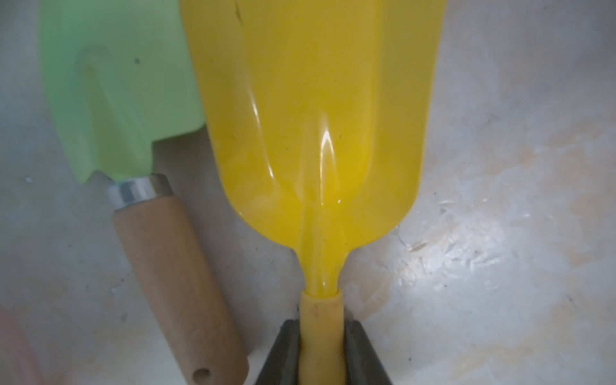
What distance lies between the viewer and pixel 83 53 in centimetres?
7.7

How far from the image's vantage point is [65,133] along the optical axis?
8.4cm

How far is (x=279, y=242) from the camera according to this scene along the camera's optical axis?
0.249ft

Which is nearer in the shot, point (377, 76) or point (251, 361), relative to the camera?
point (377, 76)

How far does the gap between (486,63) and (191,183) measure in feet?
0.38

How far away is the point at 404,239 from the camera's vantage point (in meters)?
0.08

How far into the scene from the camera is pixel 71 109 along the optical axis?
0.08m

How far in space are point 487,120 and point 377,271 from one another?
0.211ft

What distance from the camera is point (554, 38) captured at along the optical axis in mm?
71

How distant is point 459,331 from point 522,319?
0.078 feet

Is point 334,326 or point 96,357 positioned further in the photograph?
point 96,357

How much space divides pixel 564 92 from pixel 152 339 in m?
0.18

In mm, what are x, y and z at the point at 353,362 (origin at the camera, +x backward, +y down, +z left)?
(-69, 48, -12)

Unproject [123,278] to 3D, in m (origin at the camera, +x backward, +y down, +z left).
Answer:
(-0.094, 0.031, 0.084)

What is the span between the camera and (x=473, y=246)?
81mm

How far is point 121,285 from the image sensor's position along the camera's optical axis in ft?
0.31
